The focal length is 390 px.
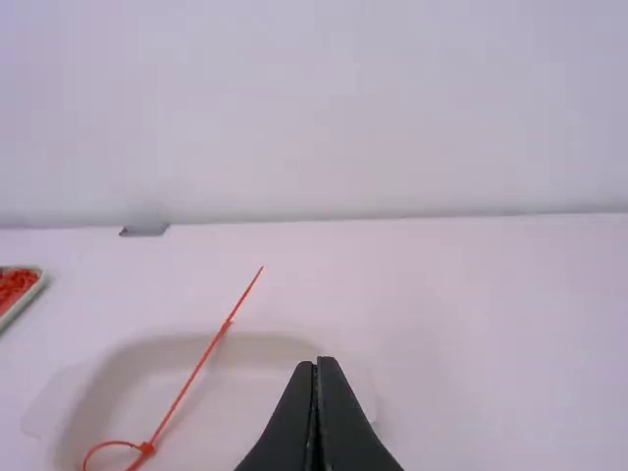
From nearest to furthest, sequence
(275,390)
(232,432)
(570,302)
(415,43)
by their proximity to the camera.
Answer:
1. (232,432)
2. (275,390)
3. (570,302)
4. (415,43)

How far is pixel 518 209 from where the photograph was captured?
23.82 inches

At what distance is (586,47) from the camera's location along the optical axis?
49.6 cm

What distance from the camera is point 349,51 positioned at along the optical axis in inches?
19.43

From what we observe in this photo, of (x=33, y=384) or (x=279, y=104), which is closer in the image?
(x=33, y=384)

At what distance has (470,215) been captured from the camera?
0.608 metres

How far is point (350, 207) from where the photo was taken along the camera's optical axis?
59.4cm

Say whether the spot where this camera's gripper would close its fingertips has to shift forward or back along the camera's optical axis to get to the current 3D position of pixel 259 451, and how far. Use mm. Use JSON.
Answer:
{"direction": "back", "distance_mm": 39}

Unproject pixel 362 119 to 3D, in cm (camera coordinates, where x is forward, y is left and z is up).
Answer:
(53.3, -6.5, 16.7)

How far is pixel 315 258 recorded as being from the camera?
1.619ft

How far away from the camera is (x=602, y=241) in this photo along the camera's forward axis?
1.711ft

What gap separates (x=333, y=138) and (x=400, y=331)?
11.48 inches

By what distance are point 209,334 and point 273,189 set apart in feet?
0.958

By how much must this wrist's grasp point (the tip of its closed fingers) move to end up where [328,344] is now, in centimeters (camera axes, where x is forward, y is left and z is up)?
(27.1, -1.2, -6.5)

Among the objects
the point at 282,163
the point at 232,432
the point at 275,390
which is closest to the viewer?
the point at 232,432

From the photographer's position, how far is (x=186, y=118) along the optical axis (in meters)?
0.524

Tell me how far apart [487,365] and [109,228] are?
1.746ft

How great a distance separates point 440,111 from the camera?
0.531 meters

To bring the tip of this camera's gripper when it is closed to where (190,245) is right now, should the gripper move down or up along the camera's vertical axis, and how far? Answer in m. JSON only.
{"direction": "up", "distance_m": 0.027}

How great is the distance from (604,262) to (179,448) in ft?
1.708

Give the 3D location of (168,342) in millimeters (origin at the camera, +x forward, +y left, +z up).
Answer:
(328, 126, -88)

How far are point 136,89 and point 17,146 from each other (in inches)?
7.79

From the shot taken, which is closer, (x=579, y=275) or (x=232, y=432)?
(x=232, y=432)

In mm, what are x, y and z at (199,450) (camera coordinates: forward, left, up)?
(275, 83, -152)

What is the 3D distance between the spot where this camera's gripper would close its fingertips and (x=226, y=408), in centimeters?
24.3

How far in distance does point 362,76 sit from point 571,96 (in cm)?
29.2
